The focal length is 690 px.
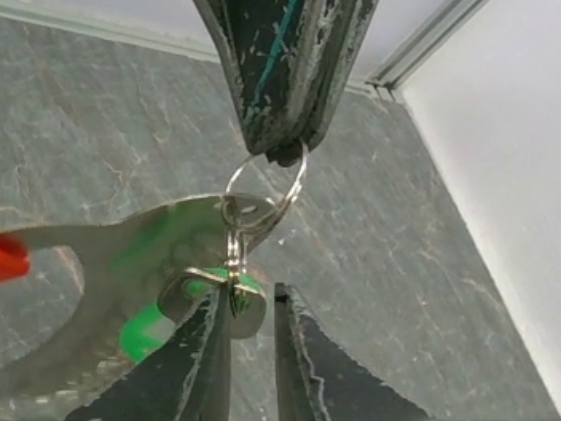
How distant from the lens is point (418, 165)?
2.953ft

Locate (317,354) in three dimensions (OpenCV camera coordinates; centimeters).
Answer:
(0.5, 2.1, 10.2)

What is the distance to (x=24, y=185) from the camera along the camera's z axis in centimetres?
52.8

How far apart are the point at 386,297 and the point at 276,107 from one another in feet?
1.95

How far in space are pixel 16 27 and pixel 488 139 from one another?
23.23 inches

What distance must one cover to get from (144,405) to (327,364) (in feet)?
0.09

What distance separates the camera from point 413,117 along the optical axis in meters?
1.00

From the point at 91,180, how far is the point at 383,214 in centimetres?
35.5

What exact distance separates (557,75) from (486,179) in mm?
152

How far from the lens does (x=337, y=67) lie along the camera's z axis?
141 mm

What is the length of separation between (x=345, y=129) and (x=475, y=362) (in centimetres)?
30.9

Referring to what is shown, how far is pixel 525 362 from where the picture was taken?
798 mm

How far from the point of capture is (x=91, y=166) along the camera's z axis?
57.9 centimetres

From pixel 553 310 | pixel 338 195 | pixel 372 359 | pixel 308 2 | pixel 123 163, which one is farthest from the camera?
pixel 553 310

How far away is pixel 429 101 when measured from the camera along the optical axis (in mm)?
977

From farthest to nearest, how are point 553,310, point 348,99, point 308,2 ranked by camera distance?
1. point 348,99
2. point 553,310
3. point 308,2

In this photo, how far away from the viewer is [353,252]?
0.72m

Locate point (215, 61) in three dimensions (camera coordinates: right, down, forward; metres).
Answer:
(-0.072, -0.165, 0.765)

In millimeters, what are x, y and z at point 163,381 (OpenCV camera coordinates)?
(-16, 23, 91)

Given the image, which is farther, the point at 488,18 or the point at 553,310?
the point at 488,18

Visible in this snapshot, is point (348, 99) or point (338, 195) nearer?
point (338, 195)

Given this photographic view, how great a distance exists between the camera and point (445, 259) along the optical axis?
820 millimetres

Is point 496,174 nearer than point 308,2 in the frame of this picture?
No
